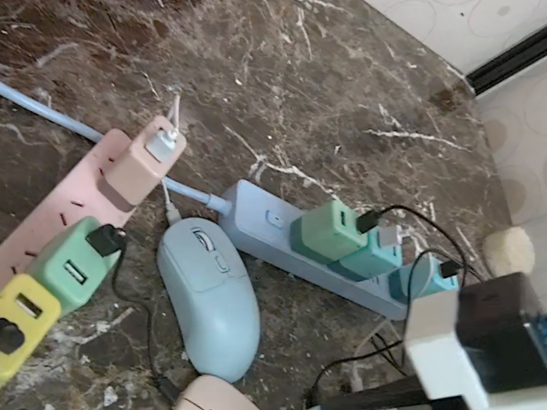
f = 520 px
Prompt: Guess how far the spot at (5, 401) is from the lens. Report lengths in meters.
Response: I'd say 0.256 meters.

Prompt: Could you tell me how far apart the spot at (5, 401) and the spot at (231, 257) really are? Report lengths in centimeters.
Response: It comes to 16.6 centimeters.

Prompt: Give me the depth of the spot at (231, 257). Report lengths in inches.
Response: Close to 14.2 inches.

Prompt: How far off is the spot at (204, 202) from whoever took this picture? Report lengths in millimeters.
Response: Roughly 391 millimeters from the viewpoint.

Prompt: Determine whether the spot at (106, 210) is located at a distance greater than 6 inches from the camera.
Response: yes

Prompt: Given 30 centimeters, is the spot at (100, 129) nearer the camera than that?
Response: no

